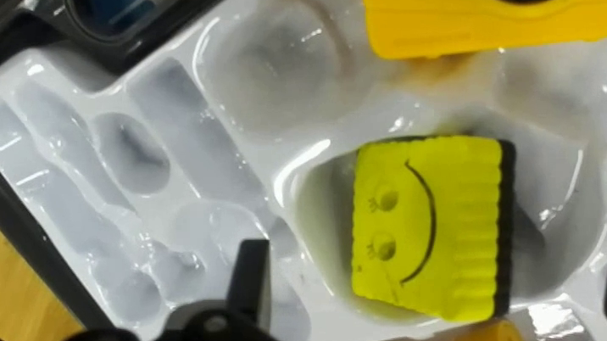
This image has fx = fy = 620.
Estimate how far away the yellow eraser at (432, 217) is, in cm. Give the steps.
True span ≈ 4.8 cm
Opposite edges: (428, 315), (436, 136)
Span in pixels = √((436 − 428)² + (315 − 136)²) = 179 px
Depth = focal length × true span / span in pixels = 620 × 4.8 / 179 = 16.6 cm
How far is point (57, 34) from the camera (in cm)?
19.7
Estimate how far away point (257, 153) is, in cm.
18.2
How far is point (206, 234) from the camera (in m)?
0.21
